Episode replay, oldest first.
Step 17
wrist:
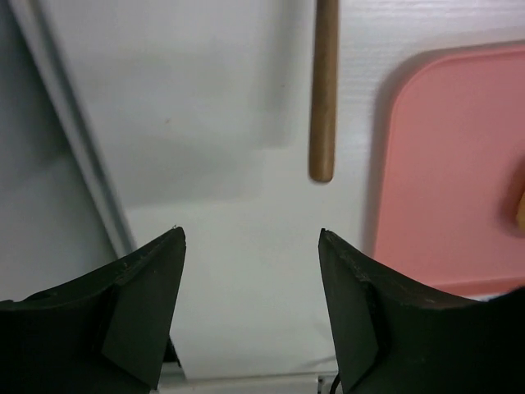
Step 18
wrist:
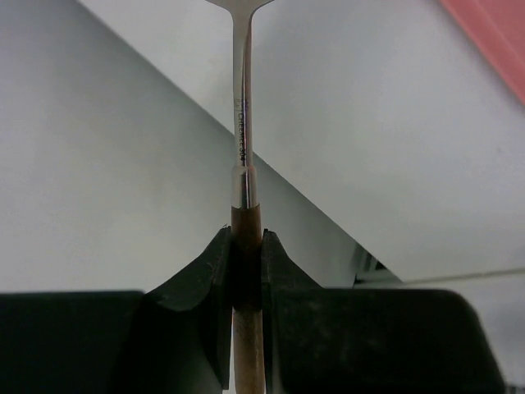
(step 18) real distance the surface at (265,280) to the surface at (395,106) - 18.4 centimeters
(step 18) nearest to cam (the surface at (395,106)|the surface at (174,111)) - the surface at (395,106)
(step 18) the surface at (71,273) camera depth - 26.0 centimeters
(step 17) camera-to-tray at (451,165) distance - 23.4 centimeters
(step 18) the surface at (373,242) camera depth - 35.5 centimeters
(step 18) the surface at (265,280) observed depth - 8.9 centimeters
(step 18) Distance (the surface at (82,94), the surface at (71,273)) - 15.6 centimeters
